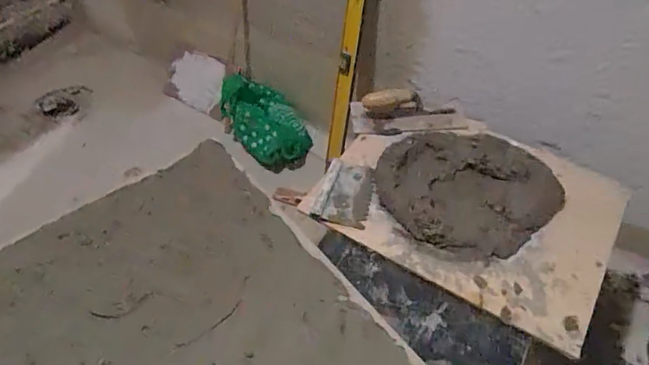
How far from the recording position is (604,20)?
1.003 metres

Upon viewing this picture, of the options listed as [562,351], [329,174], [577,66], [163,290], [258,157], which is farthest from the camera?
[258,157]

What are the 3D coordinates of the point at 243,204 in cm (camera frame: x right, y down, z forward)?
(-17.6, 4.9, 101.7)

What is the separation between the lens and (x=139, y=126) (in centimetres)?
205.5

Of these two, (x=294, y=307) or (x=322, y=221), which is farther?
(x=322, y=221)

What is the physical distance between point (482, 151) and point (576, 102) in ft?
1.227

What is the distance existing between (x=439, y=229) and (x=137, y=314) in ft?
1.977

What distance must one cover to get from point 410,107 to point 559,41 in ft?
1.260

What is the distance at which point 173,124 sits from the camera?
6.998 ft

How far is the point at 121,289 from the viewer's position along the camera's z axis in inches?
35.36

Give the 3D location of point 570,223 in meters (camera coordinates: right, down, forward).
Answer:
(0.504, 0.083, 0.957)

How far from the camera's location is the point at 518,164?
40.01 inches

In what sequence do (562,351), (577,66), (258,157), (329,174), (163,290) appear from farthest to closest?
1. (258,157)
2. (577,66)
3. (329,174)
4. (163,290)
5. (562,351)

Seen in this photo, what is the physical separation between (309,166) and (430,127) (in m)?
0.767

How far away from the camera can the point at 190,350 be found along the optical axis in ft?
2.654

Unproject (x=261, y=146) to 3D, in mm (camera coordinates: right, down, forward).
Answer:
(-230, -131, 1714)

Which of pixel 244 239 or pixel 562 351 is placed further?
pixel 244 239

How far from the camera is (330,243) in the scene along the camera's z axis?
36.95 inches

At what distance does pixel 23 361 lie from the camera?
0.807 meters

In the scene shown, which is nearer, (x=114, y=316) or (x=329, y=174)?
(x=114, y=316)

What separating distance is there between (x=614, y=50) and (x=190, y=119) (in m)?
1.614

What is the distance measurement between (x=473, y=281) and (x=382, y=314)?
0.186m

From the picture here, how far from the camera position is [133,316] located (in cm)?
85.8
